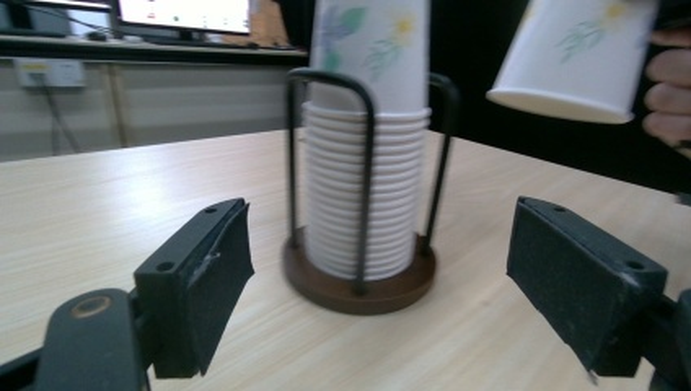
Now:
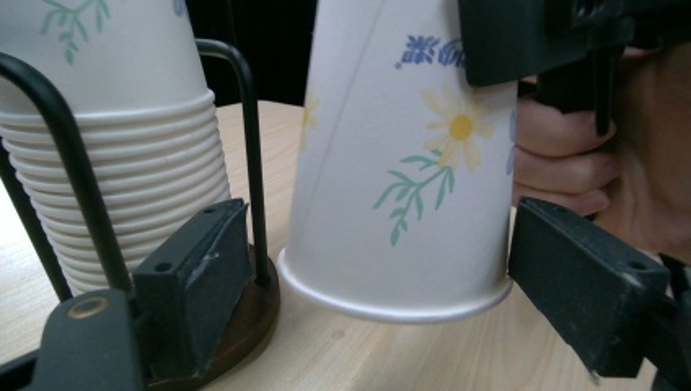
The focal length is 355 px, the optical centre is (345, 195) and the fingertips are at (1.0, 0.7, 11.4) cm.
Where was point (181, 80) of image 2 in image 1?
[418, 98]
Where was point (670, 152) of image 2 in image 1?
out of view
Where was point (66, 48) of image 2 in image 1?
[373, 74]
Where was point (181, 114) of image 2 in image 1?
[411, 120]
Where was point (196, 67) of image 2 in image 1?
[425, 91]
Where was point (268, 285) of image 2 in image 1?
[430, 257]
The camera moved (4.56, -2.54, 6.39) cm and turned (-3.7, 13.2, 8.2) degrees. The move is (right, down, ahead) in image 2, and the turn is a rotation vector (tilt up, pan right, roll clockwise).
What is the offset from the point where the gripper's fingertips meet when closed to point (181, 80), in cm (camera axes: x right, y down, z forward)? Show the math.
In image 1: (418, 98)
Lens distortion: small
With the camera's turn undone = (418, 98) rotated by (3.7, -13.2, -8.2) degrees = (320, 71)
Disparity in x = 320 - 181 = 139 px
Pixels from centre = 320 - 345 = -25 px
Depth = (focal length * move right - pixels from centre * move ahead) / disparity = (355 * 4.56 - (-25) * 6.39) / 139 = (1618.8 - (-159.75)) / 139 = 1778.55 / 139 = 12.8 cm
Right of the camera = (x - centre x) * depth / focal length = (181 - 345) * 12.8 / 355 = -5.9 cm
Down from the camera = (y - centre y) * depth / focal length = (80 - 195) * 12.8 / 355 = -4.1 cm
Offset = (right, down, depth) - fingertips = (-5.9, -4.1, 12.8) - (1.0, 0.7, 11.4) = (-6.9, -4.8, 1.4) cm
Would closing now pinch that exact spot? no
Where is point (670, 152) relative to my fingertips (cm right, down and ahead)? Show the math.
In image 1: out of view, so can't triangulate
Depth ≈ 13.0 cm
Right of the camera = (x - centre x) * depth / focal length = (670 - 345) * 13.0 / 355 = 11.9 cm
Down from the camera = (y - centre y) * depth / focal length = (152 - 195) * 13.0 / 355 = -1.6 cm
Offset = (right, down, depth) - fingertips = (11.9, -1.6, 13.0) - (1.0, 0.7, 11.4) = (10.9, -2.3, 1.6) cm
Would closing now pinch that exact spot? no
